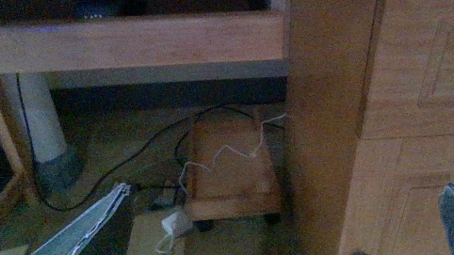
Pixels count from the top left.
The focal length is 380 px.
**Please find the distance between the pull-out tray at (121, 42) and the gripper's fingertips. (Unit: mm) Digits only.**
309

